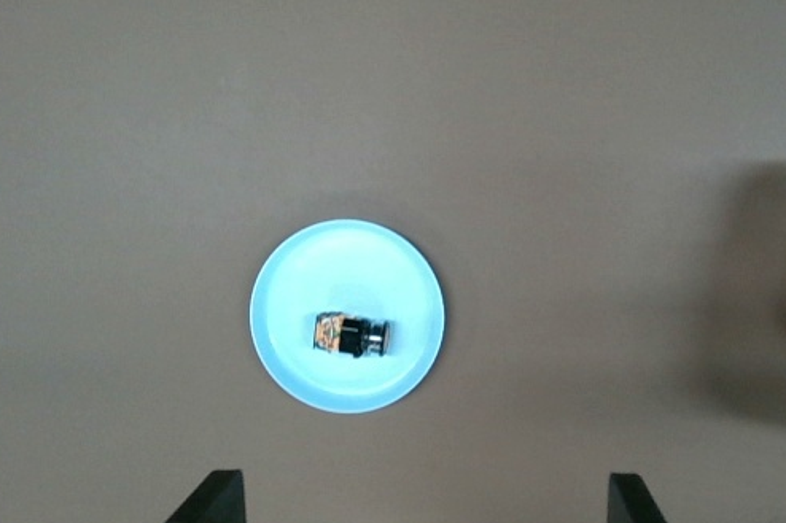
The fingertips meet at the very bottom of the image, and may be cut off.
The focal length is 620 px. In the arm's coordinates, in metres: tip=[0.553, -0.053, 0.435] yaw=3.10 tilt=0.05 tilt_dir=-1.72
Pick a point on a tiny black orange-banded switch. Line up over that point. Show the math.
Tiny black orange-banded switch: at (341, 331)
Where the gripper would land: (452, 322)
Error right in the picture ~ -0.104 m
Error up in the picture ~ -0.003 m
Picture right, in the arm's axes = (cos(yaw), sin(yaw)) = (cos(3.10), sin(3.10)) = (-0.999, 0.042)
Picture up, in the arm's axes = (-sin(yaw), cos(yaw)) = (-0.042, -0.999)
Move = error right * picture right + error up * picture up = -0.104 * (-0.999, 0.042) + (-0.003) * (-0.042, -0.999) = (0.104, -0.001) m
New position = tip + move = (0.553, -0.053) + (0.104, -0.001) = (0.657, -0.054) m
Length of the move = sqrt(0.104**2 + (-0.001)**2) = 0.104 m
Lined up before moving (within 0.02 m)? 0.104 >= 0.02, so no
